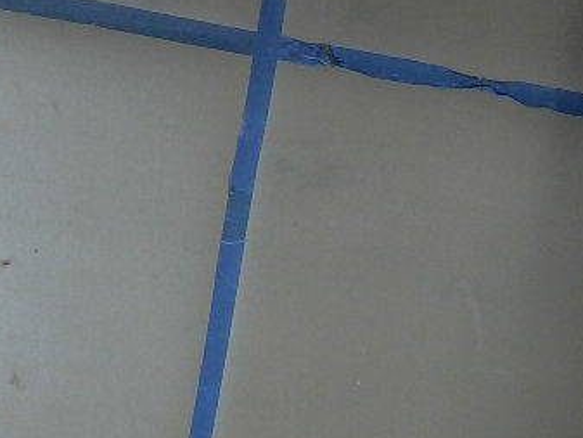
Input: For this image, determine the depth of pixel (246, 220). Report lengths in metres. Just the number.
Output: 0.355
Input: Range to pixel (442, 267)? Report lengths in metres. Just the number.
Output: 0.357
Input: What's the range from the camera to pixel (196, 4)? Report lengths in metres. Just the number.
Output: 0.341
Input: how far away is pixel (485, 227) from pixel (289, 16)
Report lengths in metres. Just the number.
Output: 0.126
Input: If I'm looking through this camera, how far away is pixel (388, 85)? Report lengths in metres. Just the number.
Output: 0.345
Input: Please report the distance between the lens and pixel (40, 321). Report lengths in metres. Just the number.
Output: 0.364
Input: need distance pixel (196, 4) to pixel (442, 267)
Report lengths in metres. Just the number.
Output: 0.156
